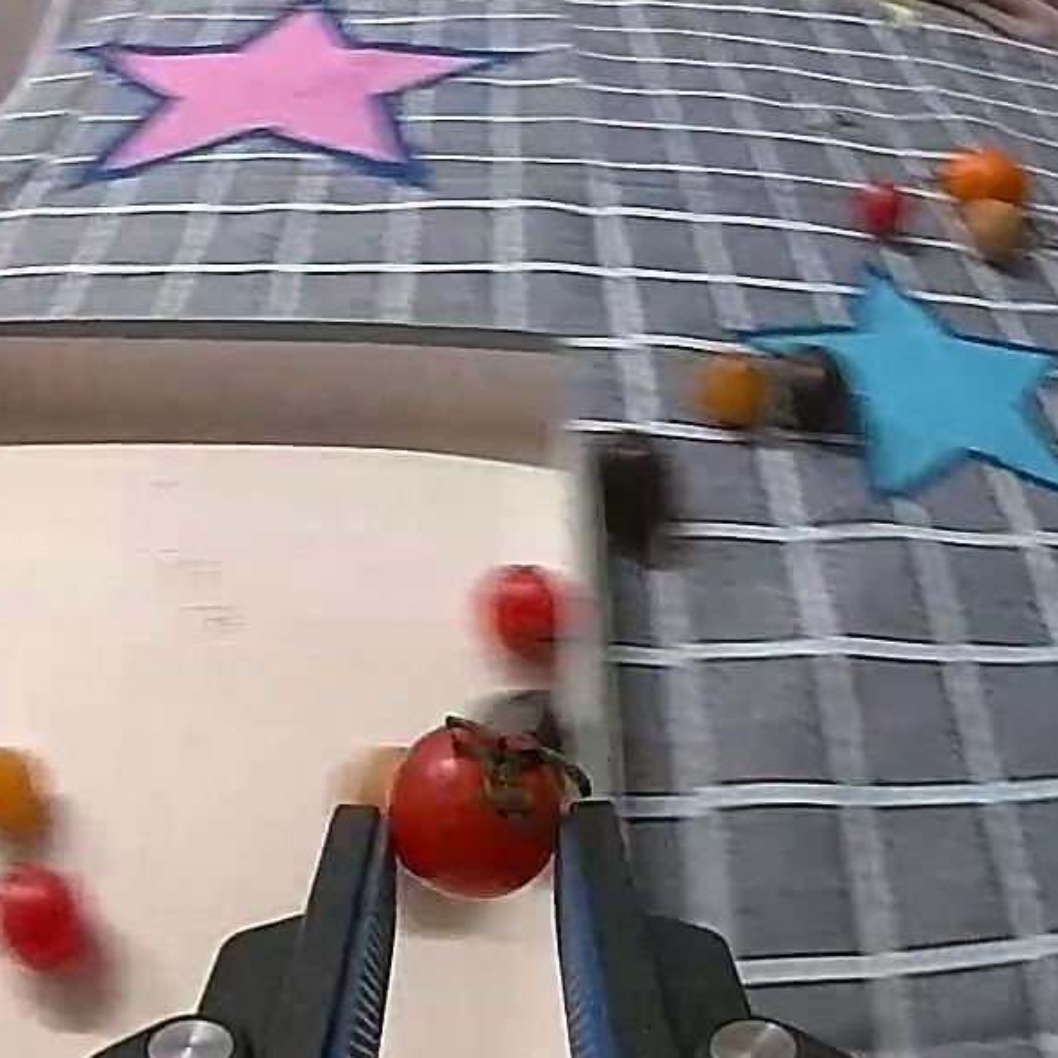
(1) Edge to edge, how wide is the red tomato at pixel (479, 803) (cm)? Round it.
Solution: 2 cm
